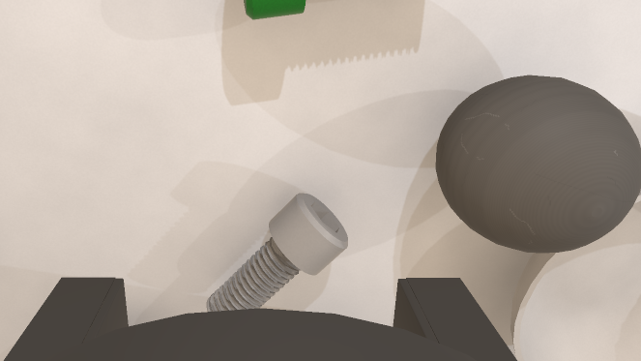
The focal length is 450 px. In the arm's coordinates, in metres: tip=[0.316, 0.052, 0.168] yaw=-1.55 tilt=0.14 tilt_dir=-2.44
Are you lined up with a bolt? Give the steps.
Bolt: at (273, 263)
Where the gripper would land: (241, 137)
Error right in the image ≈ 0.012 m
Error up in the image ≈ -0.050 m
Image right, in the arm's axes = (cos(yaw), sin(yaw)) = (cos(-1.55), sin(-1.55)) = (0.021, -1.000)
Image up, in the arm's axes = (-sin(yaw), cos(yaw)) = (1.000, 0.021)
Move = error right × image right + error up × image up = 0.012 × (0.021, -1.000) + (-0.050) × (1.000, 0.021) = (-0.050, -0.013) m
Goal = tip + move = (0.316, 0.052) + (-0.050, -0.013) = (0.266, 0.039) m
Distance to move = √((-0.050)² + (-0.013)²) = 0.052 m
Lined up (within 0.02 m)? 0.052 ≥ 0.02, so no
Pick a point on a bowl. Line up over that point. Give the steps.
Bowl: at (601, 292)
Where the gripper would land: (241, 137)
Error right in the image ≈ 0.196 m
Error up in the image ≈ -0.099 m
Image right, in the arm's axes = (cos(yaw), sin(yaw)) = (cos(-1.55), sin(-1.55)) = (0.021, -1.000)
Image up, in the arm's axes = (-sin(yaw), cos(yaw)) = (1.000, 0.021)
Move = error right × image right + error up × image up = 0.196 × (0.021, -1.000) + (-0.099) × (1.000, 0.021) = (-0.095, -0.198) m
Goal = tip + move = (0.316, 0.052) + (-0.095, -0.198) = (0.221, -0.146) m
Distance to move = √((-0.095)² + (-0.198)²) = 0.220 m
Lined up already (within 0.02 m)? 0.220 ≥ 0.02, so no
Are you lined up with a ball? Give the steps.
Ball: at (539, 164)
Where the gripper would land: (241, 137)
Error right in the image ≈ 0.091 m
Error up in the image ≈ 0.014 m (measured in the arm's xy plane; from this camera angle, the point appears below the landing spot)
Image right, in the arm's axes = (cos(yaw), sin(yaw)) = (cos(-1.55), sin(-1.55)) = (0.021, -1.000)
Image up, in the arm's axes = (-sin(yaw), cos(yaw)) = (1.000, 0.021)
Move = error right × image right + error up × image up = 0.091 × (0.021, -1.000) + 0.014 × (1.000, 0.021) = (0.016, -0.091) m
Goal = tip + move = (0.316, 0.052) + (0.016, -0.091) = (0.332, -0.039) m
Distance to move = √(0.016² + (-0.091)²) = 0.092 m
Lined up (within 0.02 m)? 0.092 ≥ 0.02, so no
